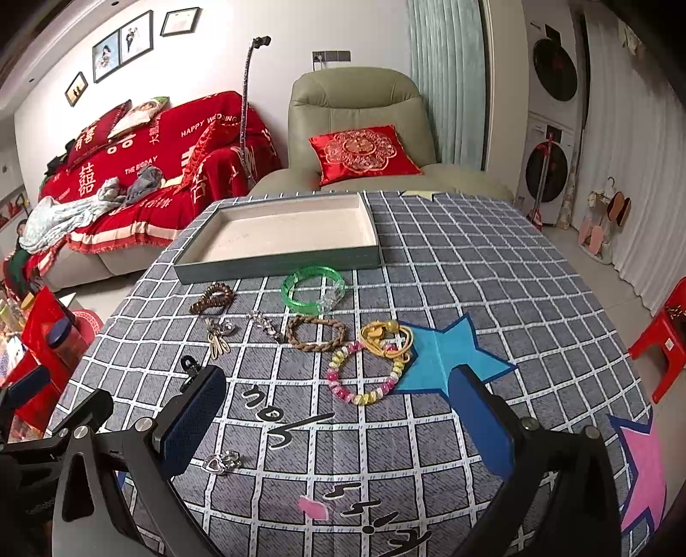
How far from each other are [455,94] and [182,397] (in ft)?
4.856

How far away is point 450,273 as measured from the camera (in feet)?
1.078

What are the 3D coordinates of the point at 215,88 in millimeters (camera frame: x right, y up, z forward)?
(-838, 1431, 1283)

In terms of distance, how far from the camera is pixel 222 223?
0.493 m

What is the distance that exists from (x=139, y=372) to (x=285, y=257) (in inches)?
9.06

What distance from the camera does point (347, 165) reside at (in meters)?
0.952

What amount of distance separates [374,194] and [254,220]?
0.272 metres

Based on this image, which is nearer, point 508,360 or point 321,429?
point 321,429

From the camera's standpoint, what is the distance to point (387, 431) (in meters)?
0.184

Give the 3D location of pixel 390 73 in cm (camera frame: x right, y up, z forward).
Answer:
(30.6, 122.3, 106.5)

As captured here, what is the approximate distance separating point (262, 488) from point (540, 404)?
0.249 meters

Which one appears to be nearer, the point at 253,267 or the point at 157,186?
the point at 253,267

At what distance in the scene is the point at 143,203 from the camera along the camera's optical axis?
1.013 metres

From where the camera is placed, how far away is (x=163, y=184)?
1276 millimetres

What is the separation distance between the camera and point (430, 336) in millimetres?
253

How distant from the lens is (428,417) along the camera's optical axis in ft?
0.618

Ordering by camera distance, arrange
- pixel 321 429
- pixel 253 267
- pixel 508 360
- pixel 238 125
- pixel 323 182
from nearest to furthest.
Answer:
pixel 321 429 < pixel 508 360 < pixel 253 267 < pixel 323 182 < pixel 238 125
